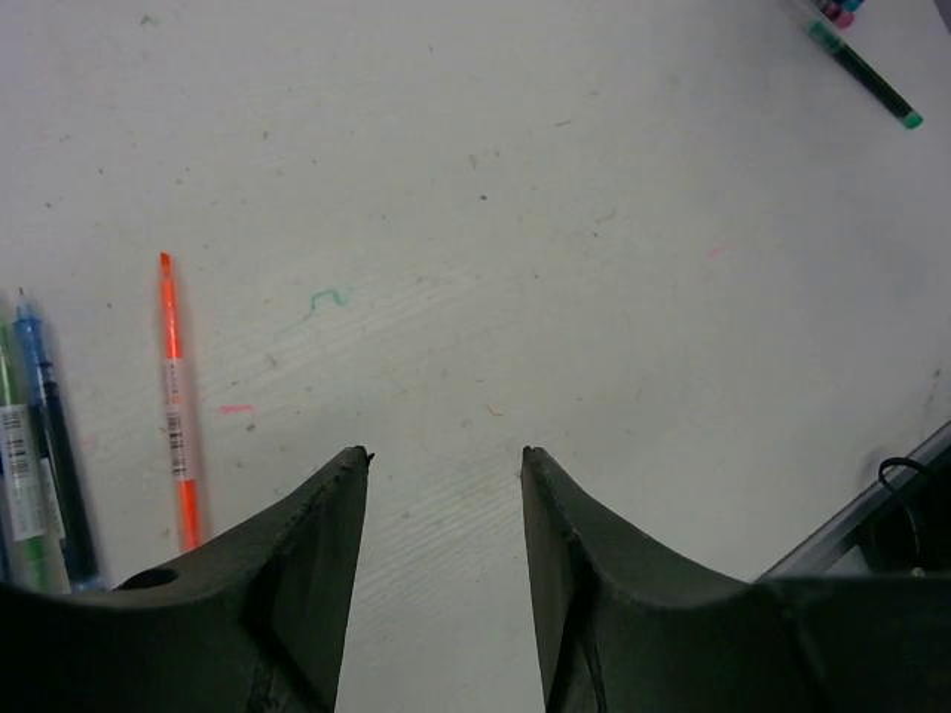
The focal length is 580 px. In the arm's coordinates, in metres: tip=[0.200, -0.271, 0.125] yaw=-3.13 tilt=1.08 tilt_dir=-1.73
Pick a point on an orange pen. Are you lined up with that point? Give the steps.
Orange pen: at (183, 438)
Where the gripper would land, going straight down: (381, 468)
Error right in the picture ~ -0.081 m
Error up in the picture ~ 0.011 m
Picture right, in the arm's axes = (cos(yaw), sin(yaw)) = (cos(-3.13), sin(-3.13)) = (-1.000, -0.012)
Picture up, in the arm's axes = (-sin(yaw), cos(yaw)) = (0.012, -1.000)
Move = error right * picture right + error up * picture up = -0.081 * (-1.000, -0.012) + 0.011 * (0.012, -1.000) = (0.081, -0.010) m
Goal = tip + move = (0.200, -0.271) + (0.081, -0.010) = (0.281, -0.281) m
Distance to move = sqrt(0.081**2 + (-0.010)**2) = 0.082 m
Lined up (within 0.02 m)? 0.082 >= 0.02, so no
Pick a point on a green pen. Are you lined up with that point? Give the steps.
Green pen: at (21, 471)
Where the gripper would land, going straight down: (381, 468)
Error right in the picture ~ -0.131 m
Error up in the picture ~ -0.003 m
Picture right, in the arm's axes = (cos(yaw), sin(yaw)) = (cos(-3.13), sin(-3.13)) = (-1.000, -0.012)
Picture up, in the arm's axes = (-sin(yaw), cos(yaw)) = (0.012, -1.000)
Move = error right * picture right + error up * picture up = -0.131 * (-1.000, -0.012) + (-0.003) * (0.012, -1.000) = (0.131, 0.005) m
Goal = tip + move = (0.200, -0.271) + (0.131, 0.005) = (0.331, -0.266) m
Distance to move = sqrt(0.131**2 + 0.005**2) = 0.131 m
Lined up (within 0.02 m)? 0.131 >= 0.02, so no
